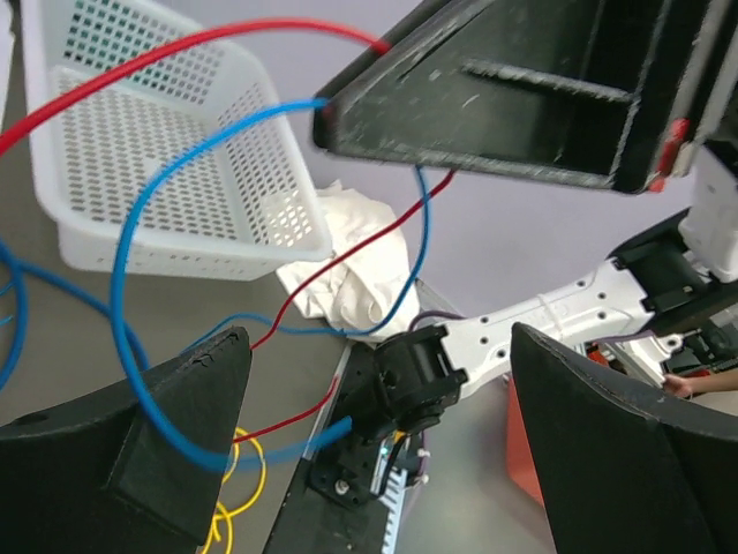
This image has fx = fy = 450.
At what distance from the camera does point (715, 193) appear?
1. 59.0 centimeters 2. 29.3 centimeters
2
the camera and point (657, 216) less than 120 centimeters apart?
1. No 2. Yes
2
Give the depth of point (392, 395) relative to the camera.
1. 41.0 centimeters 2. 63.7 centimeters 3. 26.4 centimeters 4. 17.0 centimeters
1
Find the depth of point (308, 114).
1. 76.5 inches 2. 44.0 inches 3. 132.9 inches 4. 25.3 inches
4
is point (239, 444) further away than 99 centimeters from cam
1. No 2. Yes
1
